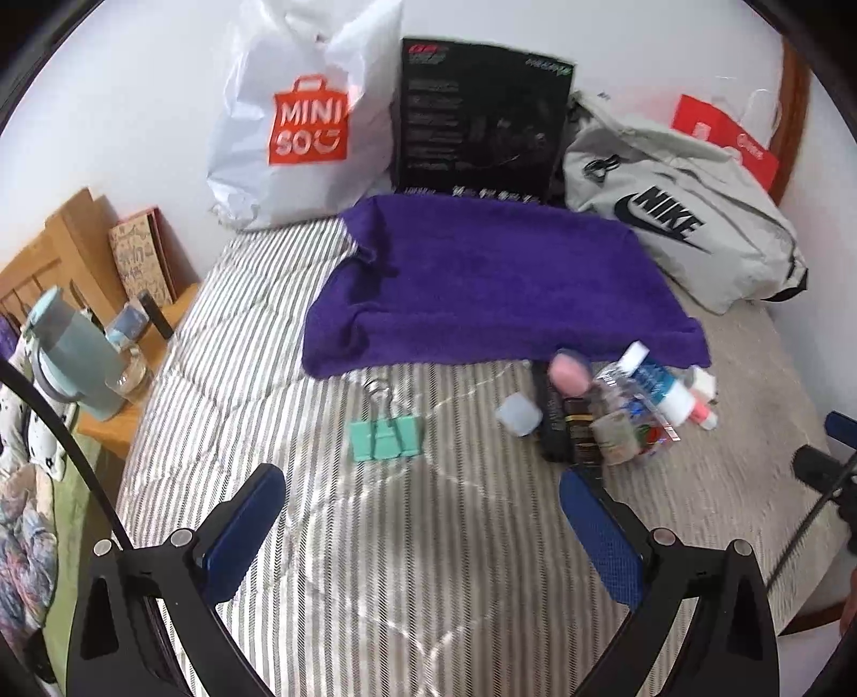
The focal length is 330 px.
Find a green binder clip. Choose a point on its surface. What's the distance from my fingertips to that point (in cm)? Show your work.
Where the fingertips would meet: at (423, 457), depth: about 13.1 cm
Green binder clip: at (385, 439), depth: about 20.2 cm
Ahead = object depth - fingertip depth = 20.2 - 13.1 = 7.1 cm
Right of the fingertips: about -2.4 cm
Down from the fingertips: about 0.8 cm
Distance = sqrt(ahead^2 + right^2 + down^2) = sqrt(7.1^2 + (-2.4)^2 + 0.8^2) = 7.5 cm
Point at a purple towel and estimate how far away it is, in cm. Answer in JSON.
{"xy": [482, 284], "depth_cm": 29.8}
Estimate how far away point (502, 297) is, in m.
0.290
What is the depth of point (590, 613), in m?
0.143
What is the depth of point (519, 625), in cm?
14.2
